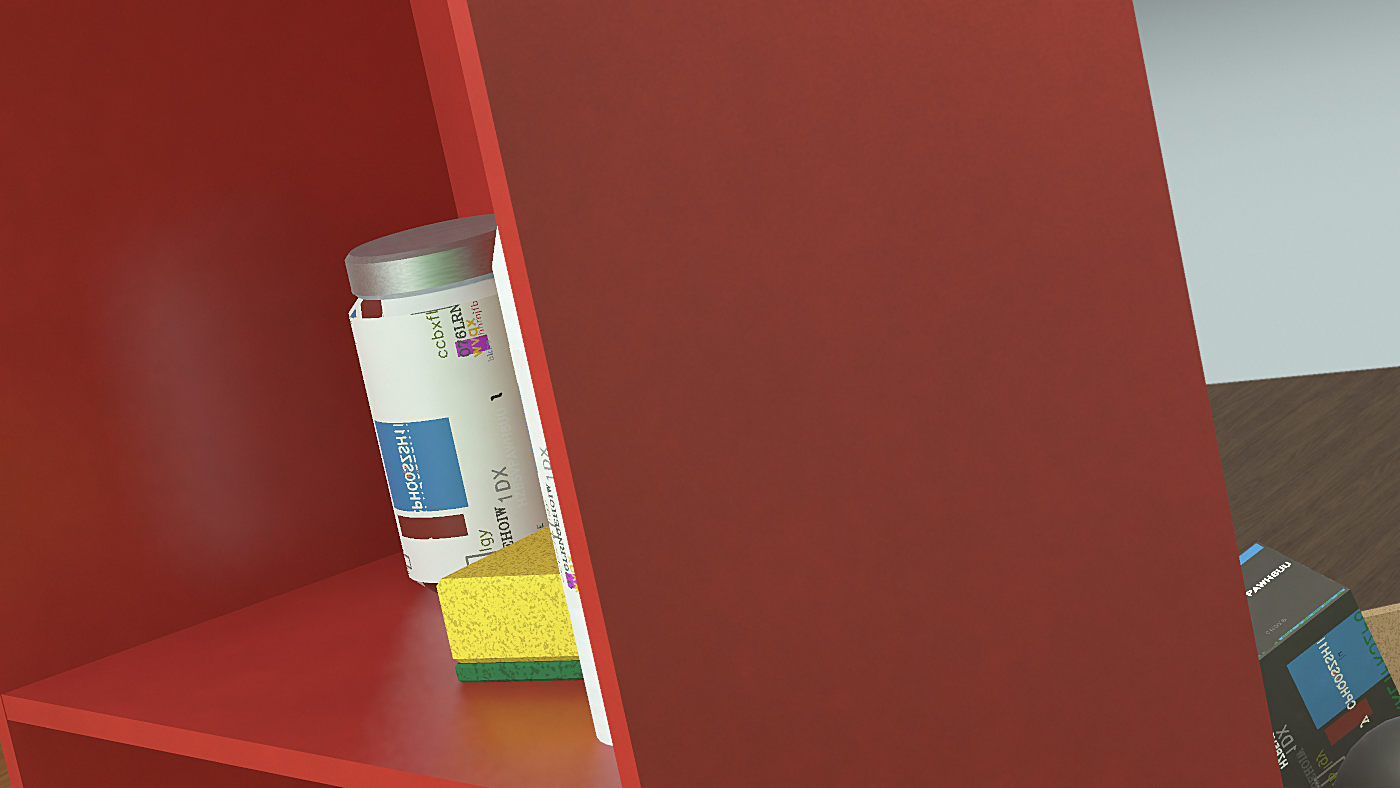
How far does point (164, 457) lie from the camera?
4.623ft

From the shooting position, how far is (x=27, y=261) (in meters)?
1.377

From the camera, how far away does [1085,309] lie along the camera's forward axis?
1.151m

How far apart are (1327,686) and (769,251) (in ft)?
1.989

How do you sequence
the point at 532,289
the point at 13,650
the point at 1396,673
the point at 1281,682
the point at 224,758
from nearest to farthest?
the point at 532,289
the point at 224,758
the point at 13,650
the point at 1281,682
the point at 1396,673

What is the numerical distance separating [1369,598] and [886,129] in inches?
160.43

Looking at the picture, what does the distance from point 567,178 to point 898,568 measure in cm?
15.1

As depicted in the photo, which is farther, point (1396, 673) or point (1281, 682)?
point (1396, 673)

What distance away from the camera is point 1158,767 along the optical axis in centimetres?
117.2

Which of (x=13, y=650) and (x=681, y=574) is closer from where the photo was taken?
(x=681, y=574)

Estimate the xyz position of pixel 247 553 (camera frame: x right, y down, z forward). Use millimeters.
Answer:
(-159, 56, 1429)

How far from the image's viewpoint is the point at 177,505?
4.635ft

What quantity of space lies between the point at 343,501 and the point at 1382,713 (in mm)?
453

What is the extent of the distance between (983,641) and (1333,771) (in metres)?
0.541

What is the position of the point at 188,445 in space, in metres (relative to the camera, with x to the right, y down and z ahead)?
(-0.177, 0.018, 1.415)

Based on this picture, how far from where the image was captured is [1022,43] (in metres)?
1.135

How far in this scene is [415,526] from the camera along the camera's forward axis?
137.4cm

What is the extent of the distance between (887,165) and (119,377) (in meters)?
0.387

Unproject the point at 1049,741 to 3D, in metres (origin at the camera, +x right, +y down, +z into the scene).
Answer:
(0.098, 0.098, 1.148)

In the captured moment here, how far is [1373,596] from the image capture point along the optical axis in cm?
509.8

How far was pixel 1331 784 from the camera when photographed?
5.376 ft

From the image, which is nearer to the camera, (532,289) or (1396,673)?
(532,289)

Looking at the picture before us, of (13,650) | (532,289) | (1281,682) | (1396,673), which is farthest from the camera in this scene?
(1396,673)
